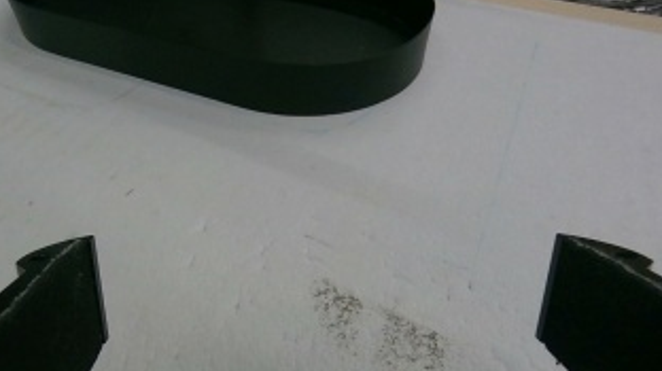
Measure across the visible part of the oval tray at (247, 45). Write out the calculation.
Physical span: about 23.4 cm
Opposite edges: (45, 48), (425, 48)
Span in pixels = 425 - 45 = 380 px
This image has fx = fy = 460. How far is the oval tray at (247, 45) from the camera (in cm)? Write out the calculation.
Depth = focal length * physical span / span in pixels = 460 * 23.4 / 380 = 28.3 cm
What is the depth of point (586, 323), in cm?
8.2
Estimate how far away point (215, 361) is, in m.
0.154
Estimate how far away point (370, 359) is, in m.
0.153
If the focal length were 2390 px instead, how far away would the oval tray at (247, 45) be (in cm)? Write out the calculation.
Depth = focal length * physical span / span in pixels = 2390 * 23.4 / 380 = 147.2 cm
